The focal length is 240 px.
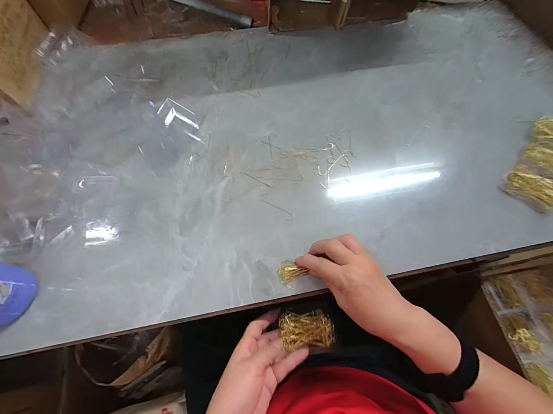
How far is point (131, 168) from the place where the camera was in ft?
1.341

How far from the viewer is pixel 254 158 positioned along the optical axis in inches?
16.34

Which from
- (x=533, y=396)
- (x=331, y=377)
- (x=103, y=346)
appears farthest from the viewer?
(x=103, y=346)

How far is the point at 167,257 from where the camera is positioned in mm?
341

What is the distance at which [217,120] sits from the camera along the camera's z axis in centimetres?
45.2

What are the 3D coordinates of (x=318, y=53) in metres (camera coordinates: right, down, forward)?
(0.093, -0.345, 0.545)

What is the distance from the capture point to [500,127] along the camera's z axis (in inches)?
16.64

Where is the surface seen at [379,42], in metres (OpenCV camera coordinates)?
(0.233, -0.373, 0.551)

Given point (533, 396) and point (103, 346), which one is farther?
point (103, 346)

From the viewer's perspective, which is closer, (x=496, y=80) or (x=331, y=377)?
(x=331, y=377)

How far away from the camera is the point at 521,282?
1.973 feet

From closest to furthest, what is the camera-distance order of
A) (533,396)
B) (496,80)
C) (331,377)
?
1. (533,396)
2. (331,377)
3. (496,80)

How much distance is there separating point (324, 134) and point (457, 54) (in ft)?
1.340

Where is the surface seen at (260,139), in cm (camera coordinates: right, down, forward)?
(-2.8, -12.1, 43.4)

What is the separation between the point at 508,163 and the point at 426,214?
0.545ft

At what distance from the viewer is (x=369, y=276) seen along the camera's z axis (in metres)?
0.275

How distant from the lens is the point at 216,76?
50.7 centimetres

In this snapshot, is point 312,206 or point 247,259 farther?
point 312,206

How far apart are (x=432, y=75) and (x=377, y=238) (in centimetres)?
39.8

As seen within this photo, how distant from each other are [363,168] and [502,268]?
1.441ft

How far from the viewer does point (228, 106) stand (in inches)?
18.42

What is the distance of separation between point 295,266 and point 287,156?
0.189 m

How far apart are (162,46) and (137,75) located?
110mm
